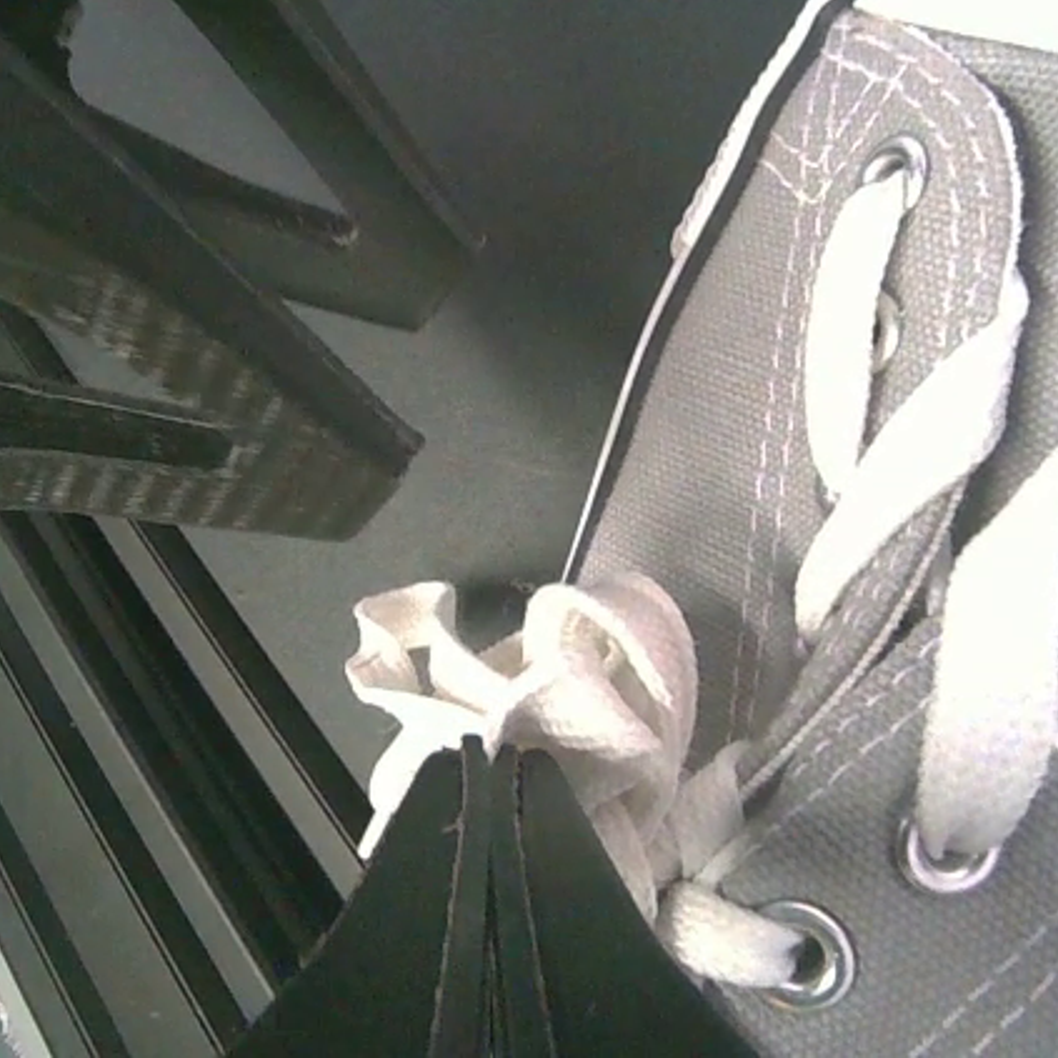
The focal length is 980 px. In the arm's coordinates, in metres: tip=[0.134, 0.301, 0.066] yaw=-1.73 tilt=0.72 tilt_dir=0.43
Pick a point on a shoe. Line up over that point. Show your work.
Shoe: at (891, 671)
Where the gripper would land: (662, 723)
Gap right in the picture ≈ 0.037 m
Gap up in the picture ≈ 0.013 m
Picture right, in the arm's axes = (cos(yaw), sin(yaw)) = (cos(-1.73), sin(-1.73)) = (-0.159, -0.987)
Picture up, in the arm's axes = (-sin(yaw), cos(yaw)) = (0.987, -0.159)
Move = gap right * picture right + gap up * picture up = 0.037 * (-0.159, -0.987) + 0.013 * (0.987, -0.159) = (0.007, -0.039) m
Target = tip + move = (0.134, 0.301) + (0.007, -0.039) = (0.141, 0.262) m
Length of the move = sqrt(0.007^2 + (-0.039)^2) = 0.040 m
Lined up to begin with (within 0.02 m)? 0.040 >= 0.02, so no
